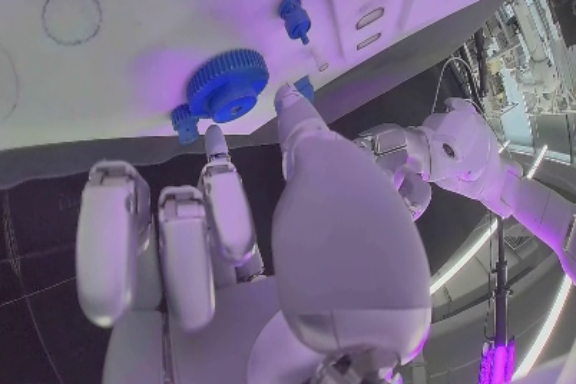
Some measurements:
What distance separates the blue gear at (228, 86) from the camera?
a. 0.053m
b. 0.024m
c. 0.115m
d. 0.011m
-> c. 0.115m
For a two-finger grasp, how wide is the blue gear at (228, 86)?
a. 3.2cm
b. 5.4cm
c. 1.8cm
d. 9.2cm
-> b. 5.4cm
